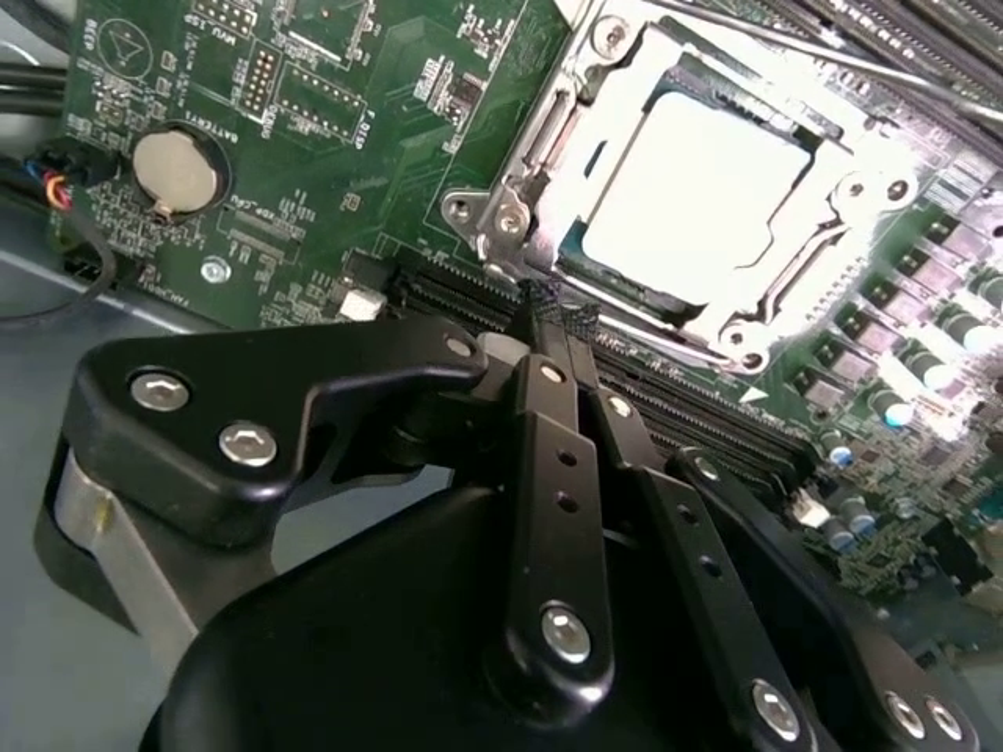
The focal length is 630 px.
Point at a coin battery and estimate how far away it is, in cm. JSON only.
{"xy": [168, 168], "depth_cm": 15.0}
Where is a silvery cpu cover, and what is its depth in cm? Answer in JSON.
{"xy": [690, 191], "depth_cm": 14.7}
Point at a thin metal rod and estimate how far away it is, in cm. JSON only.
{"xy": [867, 65], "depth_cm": 13.8}
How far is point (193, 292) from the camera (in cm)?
17.4
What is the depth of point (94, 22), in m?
0.139
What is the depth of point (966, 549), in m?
0.200
